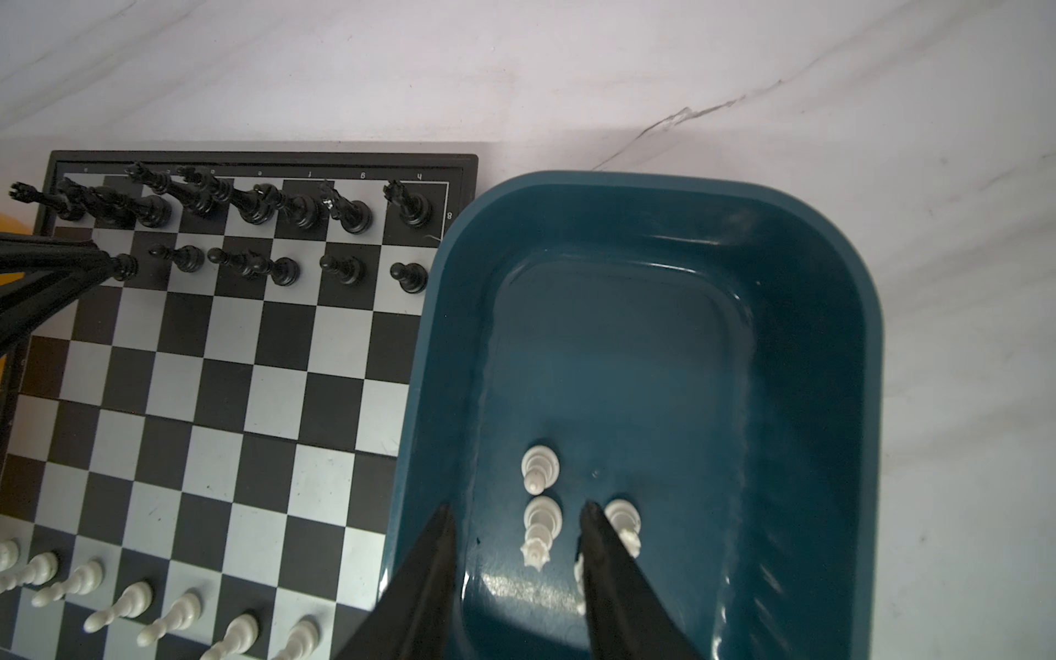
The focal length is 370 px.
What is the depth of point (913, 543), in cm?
16.9
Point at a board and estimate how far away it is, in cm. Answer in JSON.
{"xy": [159, 525], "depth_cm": 21.5}
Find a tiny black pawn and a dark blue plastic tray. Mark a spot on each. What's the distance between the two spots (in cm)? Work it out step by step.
Tiny black pawn: at (124, 265), depth ≈ 23.3 cm
Dark blue plastic tray: at (801, 400), depth ≈ 15.2 cm
Difference in the image plane ≈ 37.0 cm
Depth difference = 23.3 − 15.2 = 8.1 cm
Total distance = √(difference in the image plane² + depth difference²) = √(37.0² + 8.1²) = 37.9 cm
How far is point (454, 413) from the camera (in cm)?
18.2
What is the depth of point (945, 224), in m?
0.181
